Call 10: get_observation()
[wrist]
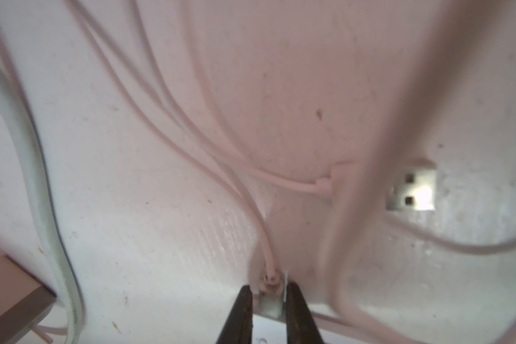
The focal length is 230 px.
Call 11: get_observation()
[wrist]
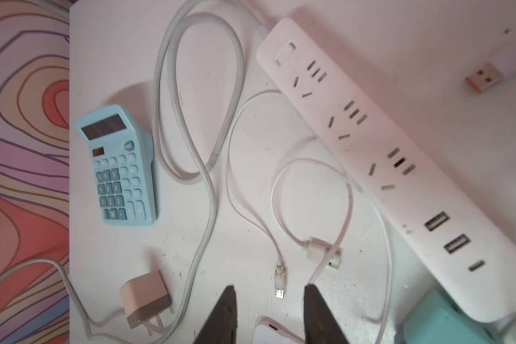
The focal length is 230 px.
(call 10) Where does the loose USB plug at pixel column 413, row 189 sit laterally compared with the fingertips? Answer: Right 1.6 in
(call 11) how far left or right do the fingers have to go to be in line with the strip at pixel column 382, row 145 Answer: Right 2.7 in
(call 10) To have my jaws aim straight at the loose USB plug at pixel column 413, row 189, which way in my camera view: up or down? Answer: Up
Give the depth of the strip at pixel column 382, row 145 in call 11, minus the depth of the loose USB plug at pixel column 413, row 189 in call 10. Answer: 3.2 in
